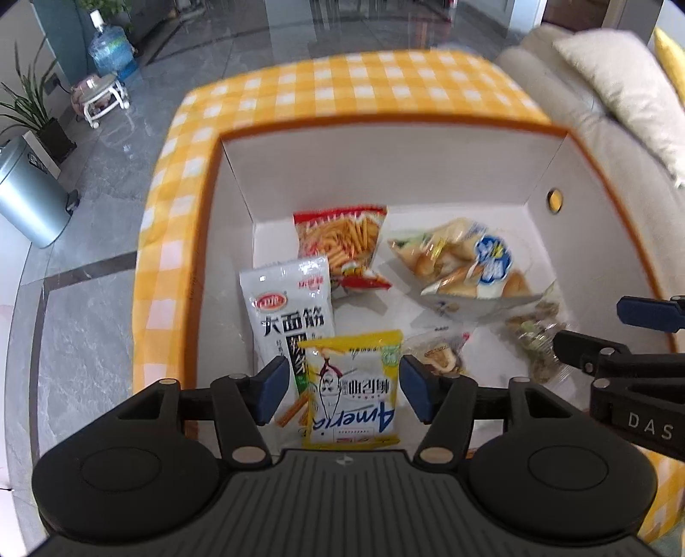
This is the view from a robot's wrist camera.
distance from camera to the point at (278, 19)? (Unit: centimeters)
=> It's 157.5 centimeters away.
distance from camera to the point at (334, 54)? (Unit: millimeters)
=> 1256 millimeters.
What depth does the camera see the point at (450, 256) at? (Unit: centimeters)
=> Depth: 21.1 centimeters.
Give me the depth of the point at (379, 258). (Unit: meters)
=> I'd estimate 0.276 meters.
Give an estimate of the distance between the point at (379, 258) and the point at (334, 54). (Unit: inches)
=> I get 58.2 inches.
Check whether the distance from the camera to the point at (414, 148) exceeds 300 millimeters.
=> no
